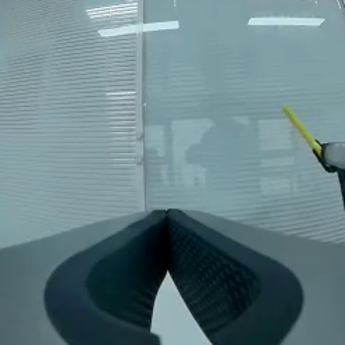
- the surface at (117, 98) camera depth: 85 centimetres
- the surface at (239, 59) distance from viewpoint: 78 centimetres
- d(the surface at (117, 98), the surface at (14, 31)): 86 centimetres
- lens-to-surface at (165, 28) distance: 80 centimetres
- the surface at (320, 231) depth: 83 centimetres
